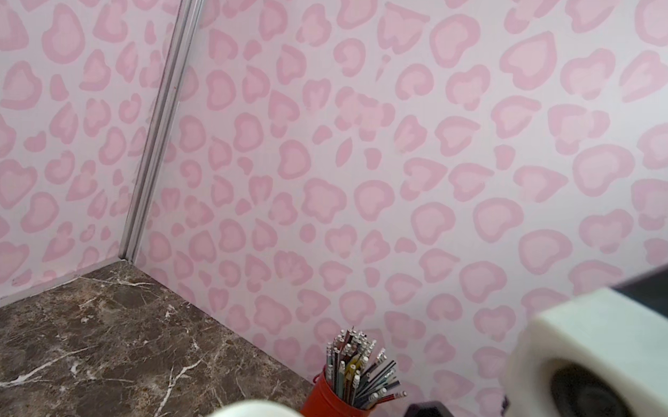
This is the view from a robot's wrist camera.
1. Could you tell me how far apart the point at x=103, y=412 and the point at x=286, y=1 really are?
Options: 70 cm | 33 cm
70 cm
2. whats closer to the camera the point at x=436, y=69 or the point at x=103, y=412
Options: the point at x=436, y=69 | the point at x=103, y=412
the point at x=103, y=412
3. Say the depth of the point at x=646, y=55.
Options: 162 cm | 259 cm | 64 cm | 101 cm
64 cm
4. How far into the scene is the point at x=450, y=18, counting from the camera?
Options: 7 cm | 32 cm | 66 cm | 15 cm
66 cm
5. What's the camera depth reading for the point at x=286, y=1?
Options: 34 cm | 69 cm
69 cm
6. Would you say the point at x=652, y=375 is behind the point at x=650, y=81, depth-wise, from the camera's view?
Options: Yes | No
No
